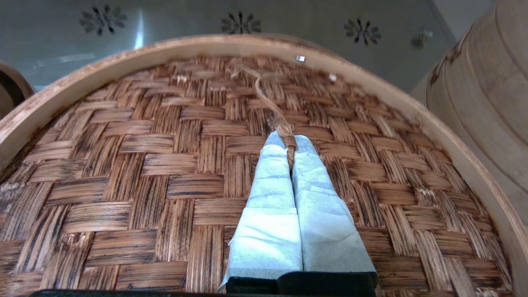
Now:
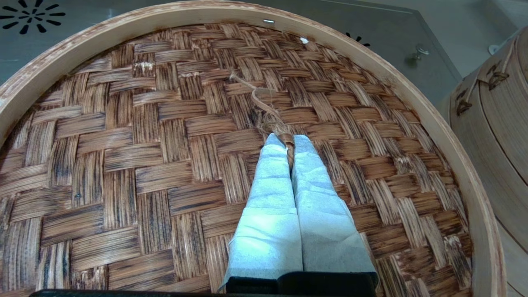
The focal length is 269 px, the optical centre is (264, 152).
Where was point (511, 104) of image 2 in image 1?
[459, 74]
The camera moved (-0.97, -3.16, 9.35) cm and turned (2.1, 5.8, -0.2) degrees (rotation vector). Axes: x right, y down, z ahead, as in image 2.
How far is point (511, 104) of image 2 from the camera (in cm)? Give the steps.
In image 1: (459, 74)
Lens distortion: small
Corrected for the turn = (459, 74) rotated by (-2.1, -5.8, 0.2) degrees = (419, 90)
Parallax in x = 419 − 511 = -92 px
Pixels from centre = 419 − 264 = 155 px
Depth = (focal length × move right − pixels from centre × move ahead) / parallax = (269 × (-0.97) − 155 × 9.35) / (-92) = (-260.93 − 1449.25) / (-92) = -1710.18 / (-92) = 18.6 cm
